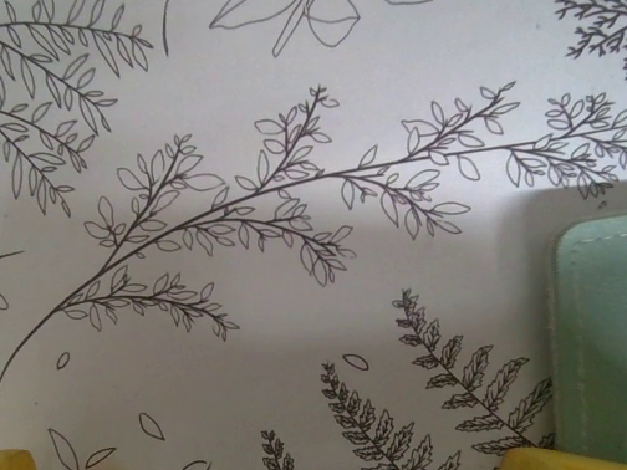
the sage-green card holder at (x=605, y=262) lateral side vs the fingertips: Right
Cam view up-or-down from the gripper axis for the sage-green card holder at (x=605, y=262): Up
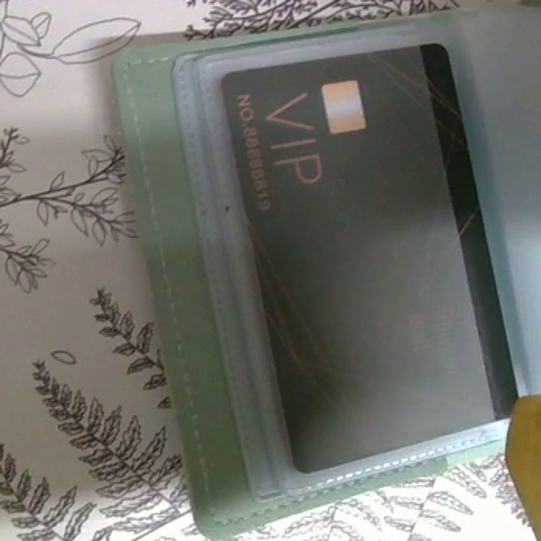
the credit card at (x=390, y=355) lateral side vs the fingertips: Right
